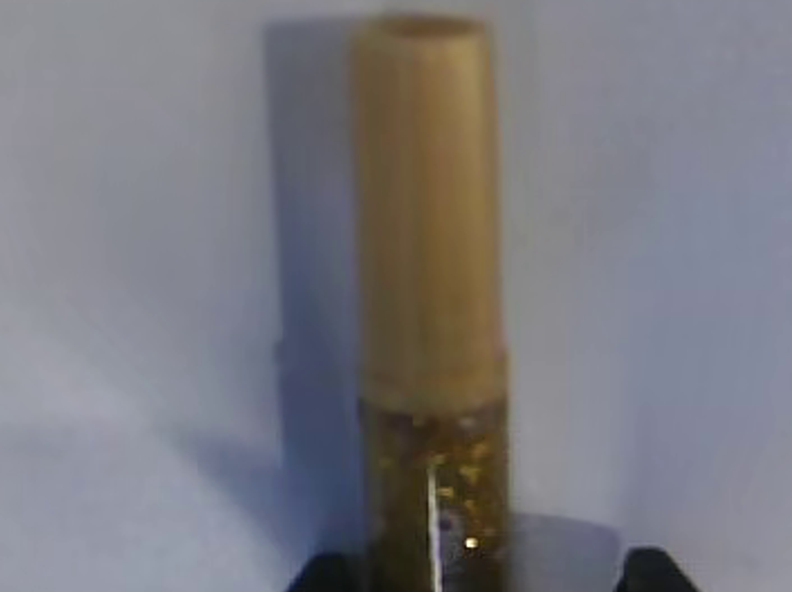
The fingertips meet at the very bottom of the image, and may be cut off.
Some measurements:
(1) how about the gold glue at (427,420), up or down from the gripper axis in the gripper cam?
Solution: up
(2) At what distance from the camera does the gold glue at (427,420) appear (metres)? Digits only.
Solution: 0.102
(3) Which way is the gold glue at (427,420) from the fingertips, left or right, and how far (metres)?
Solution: left: 0.005
